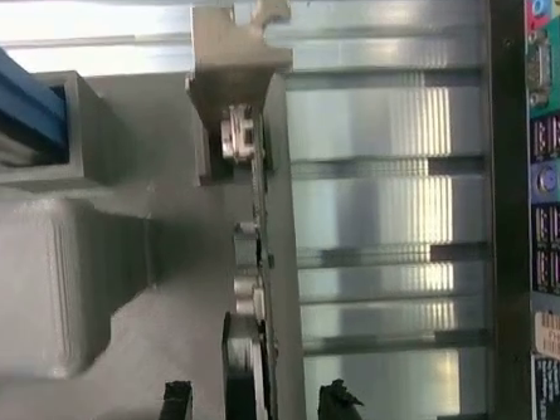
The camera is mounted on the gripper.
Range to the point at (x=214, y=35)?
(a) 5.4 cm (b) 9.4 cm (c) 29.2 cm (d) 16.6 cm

b

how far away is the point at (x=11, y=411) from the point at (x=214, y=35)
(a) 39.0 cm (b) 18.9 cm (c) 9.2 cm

b

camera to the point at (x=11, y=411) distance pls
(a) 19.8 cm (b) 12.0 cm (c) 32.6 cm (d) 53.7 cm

a

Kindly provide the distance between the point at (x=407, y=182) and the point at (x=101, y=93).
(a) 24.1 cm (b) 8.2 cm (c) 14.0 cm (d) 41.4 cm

c

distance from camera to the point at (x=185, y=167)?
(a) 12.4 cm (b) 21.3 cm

b

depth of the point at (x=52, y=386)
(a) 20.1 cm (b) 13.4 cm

a

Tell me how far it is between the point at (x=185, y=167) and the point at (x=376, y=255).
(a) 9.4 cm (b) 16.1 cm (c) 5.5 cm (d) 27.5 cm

a

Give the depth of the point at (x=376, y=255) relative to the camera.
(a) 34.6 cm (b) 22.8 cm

b

